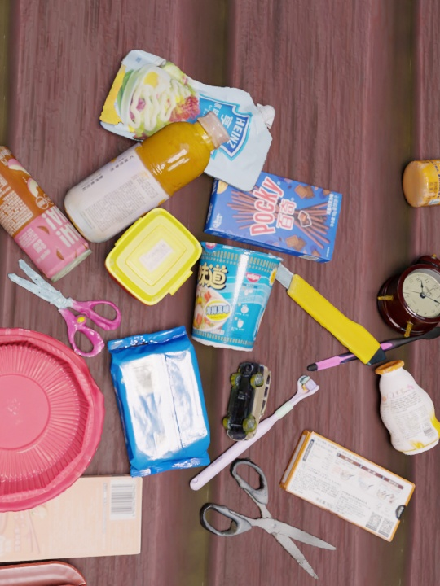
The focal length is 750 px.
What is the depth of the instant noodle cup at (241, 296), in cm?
83.7
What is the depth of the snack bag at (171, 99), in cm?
85.1
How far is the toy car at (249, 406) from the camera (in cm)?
85.5
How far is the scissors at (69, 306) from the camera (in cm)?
82.1
